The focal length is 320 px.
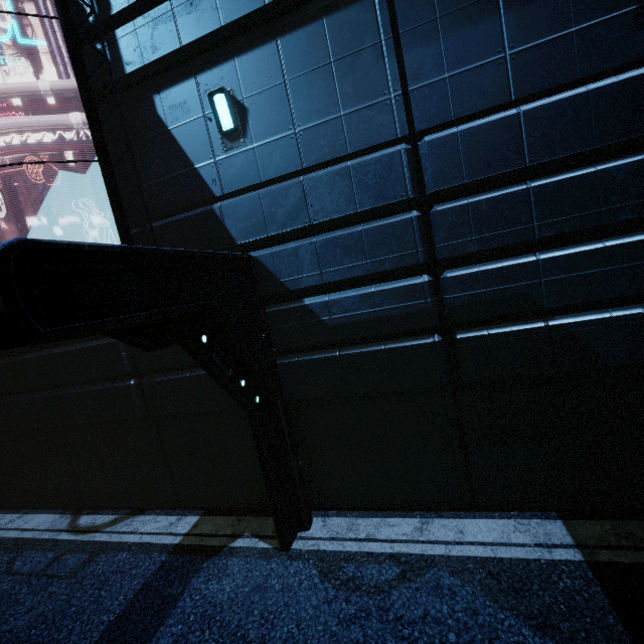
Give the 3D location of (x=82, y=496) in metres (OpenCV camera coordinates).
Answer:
(-5.87, 4.27, 7.87)

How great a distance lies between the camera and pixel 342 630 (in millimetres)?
3986

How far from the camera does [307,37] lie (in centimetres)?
482

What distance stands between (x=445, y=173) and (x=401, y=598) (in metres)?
5.72

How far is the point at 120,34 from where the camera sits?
5.37m

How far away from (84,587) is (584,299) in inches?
357

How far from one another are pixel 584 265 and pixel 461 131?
240 cm

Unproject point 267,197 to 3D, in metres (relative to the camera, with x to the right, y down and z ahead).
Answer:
(-0.88, -2.00, 5.18)

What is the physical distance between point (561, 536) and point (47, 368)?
1005 cm

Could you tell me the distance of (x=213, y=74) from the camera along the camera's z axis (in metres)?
5.29

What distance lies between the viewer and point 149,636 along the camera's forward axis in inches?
174

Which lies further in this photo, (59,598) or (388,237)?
(59,598)

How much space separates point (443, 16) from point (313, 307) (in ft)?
14.3

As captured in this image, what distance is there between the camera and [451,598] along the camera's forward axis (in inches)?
161

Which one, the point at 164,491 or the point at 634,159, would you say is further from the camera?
the point at 164,491

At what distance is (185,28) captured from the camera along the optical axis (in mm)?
5062

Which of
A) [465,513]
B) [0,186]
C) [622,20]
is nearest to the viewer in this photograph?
[622,20]

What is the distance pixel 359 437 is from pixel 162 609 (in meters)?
3.88

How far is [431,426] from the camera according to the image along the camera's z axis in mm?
5324

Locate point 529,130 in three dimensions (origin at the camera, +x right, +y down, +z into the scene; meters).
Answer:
(2.66, -2.46, 4.13)

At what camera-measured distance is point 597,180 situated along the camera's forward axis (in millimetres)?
4035

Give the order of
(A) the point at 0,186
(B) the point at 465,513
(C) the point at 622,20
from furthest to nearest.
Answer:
1. (A) the point at 0,186
2. (B) the point at 465,513
3. (C) the point at 622,20

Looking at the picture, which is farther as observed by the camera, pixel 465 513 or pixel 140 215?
pixel 140 215
